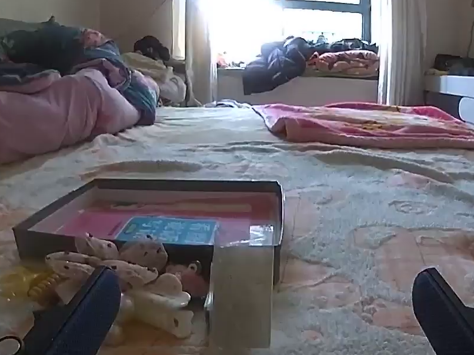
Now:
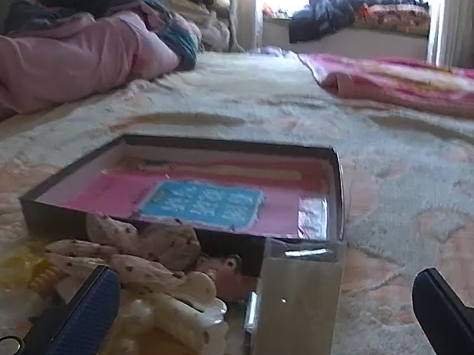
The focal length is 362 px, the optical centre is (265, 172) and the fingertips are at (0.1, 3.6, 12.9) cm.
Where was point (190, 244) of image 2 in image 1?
[159, 253]
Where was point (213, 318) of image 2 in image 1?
[179, 302]
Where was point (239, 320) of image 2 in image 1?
[201, 308]
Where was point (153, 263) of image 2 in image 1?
[132, 264]
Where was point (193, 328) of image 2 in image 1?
[165, 312]
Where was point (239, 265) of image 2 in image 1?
[199, 268]
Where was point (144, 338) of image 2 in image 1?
[127, 326]
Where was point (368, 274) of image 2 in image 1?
[308, 275]
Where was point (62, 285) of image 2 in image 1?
[61, 287]
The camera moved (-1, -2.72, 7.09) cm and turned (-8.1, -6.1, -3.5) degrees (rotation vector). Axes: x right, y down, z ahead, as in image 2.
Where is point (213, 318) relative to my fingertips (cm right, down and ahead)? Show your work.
Same point in image 1: (179, 302)
Lens distortion: large, but it has little effect on this depth
Corrected for the turn = (179, 302) rotated by (8.1, 6.1, 3.5) degrees = (216, 241)
Disparity in y = 241 - 318 = -77 px
Pixels from centre = 241 - 172 = 69 px
Depth = (focal length · move down - pixels from centre · move ahead) / disparity = (362 · (-2.72) - 69 · 7.09) / (-77) = (-984.64 - 489.21) / (-77) = -1473.85 / (-77) = 19.1 cm
Right of the camera ≈ -2.9 cm
Down from the camera ≈ 8.3 cm
Offset = (right, down, depth) - fingertips = (-2.9, 8.3, 19.1) - (0.1, 3.6, 12.9) = (-3.0, 4.7, 6.2) cm
Would the fingertips close on that exact spot? no
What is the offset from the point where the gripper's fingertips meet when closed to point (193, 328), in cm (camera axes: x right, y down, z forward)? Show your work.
Same point in image 1: (165, 312)
Lens distortion: large, but it has little effect on this depth
Corrected for the turn = (165, 312) rotated by (8.1, 6.1, 3.5) degrees = (202, 249)
Disparity in y = 249 - 328 = -79 px
Pixels from centre = 249 - 172 = 77 px
Depth = (focal length · move down - pixels from centre · move ahead) / disparity = (362 · (-2.72) - 77 · 7.09) / (-79) = (-984.64 - 545.93) / (-79) = -1530.57 / (-79) = 19.4 cm
Right of the camera ≈ -4.2 cm
Down from the camera ≈ 9.1 cm
Offset = (right, down, depth) - fingertips = (-4.2, 9.1, 19.4) - (0.1, 3.6, 12.9) = (-4.3, 5.5, 6.5) cm
Would the fingertips close on that exact spot? no
